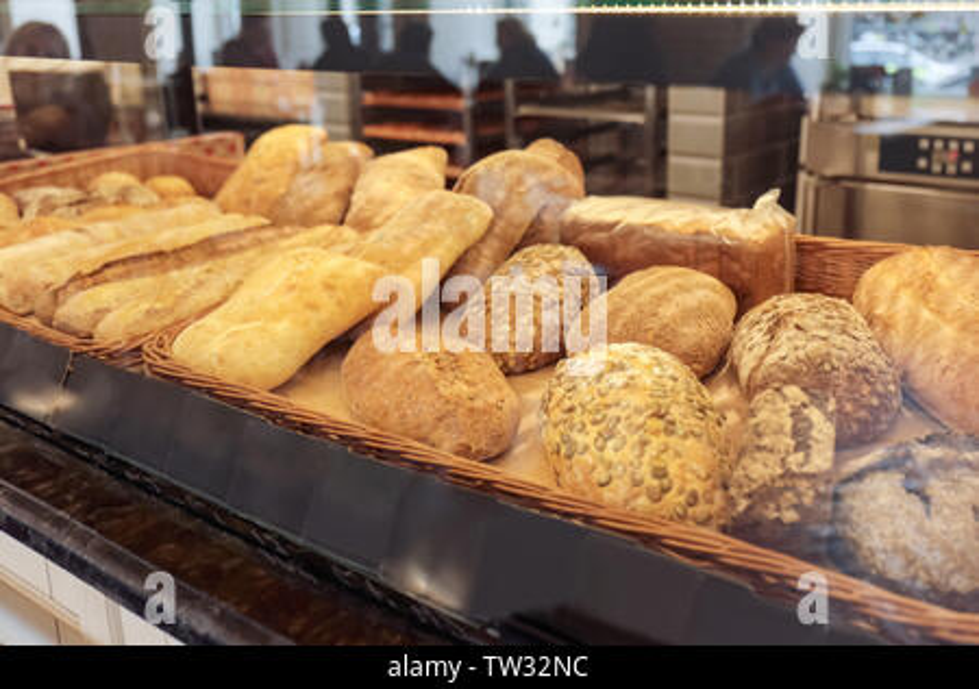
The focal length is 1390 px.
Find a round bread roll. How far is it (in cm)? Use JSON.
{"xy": [636, 433], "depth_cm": 112.0}
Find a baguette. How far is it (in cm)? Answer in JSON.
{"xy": [179, 283], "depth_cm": 149.5}
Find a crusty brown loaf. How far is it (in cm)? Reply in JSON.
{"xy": [688, 240], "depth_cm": 138.6}
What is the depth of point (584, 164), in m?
1.40
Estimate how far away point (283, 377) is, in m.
1.34
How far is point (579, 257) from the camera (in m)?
1.43
